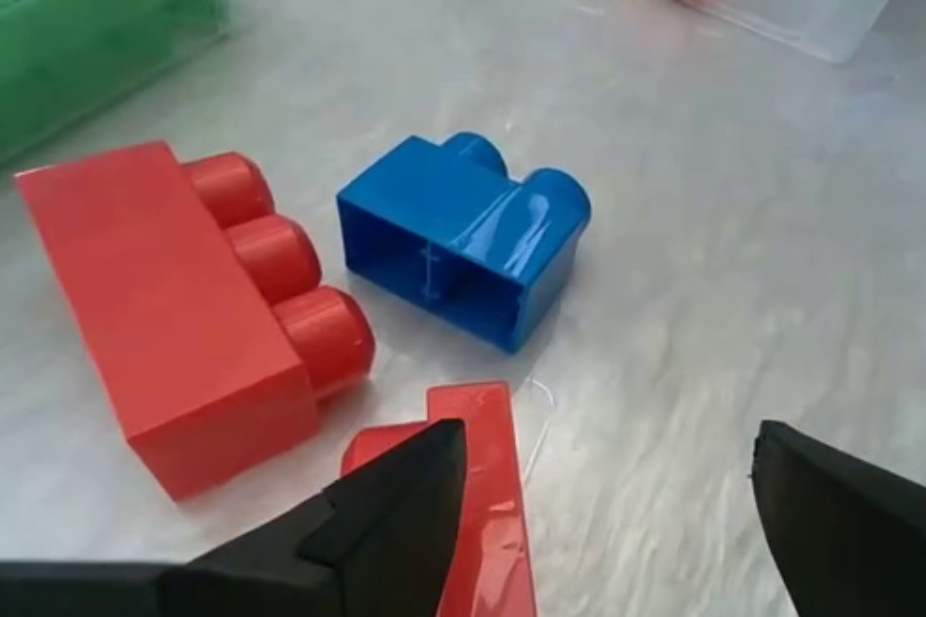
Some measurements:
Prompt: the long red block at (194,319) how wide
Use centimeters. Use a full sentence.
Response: The span of the long red block at (194,319) from edge to edge is 5.5 cm.

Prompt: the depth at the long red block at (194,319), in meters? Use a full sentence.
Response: From the viewpoint of this photo, the long red block at (194,319) is 0.134 m away.

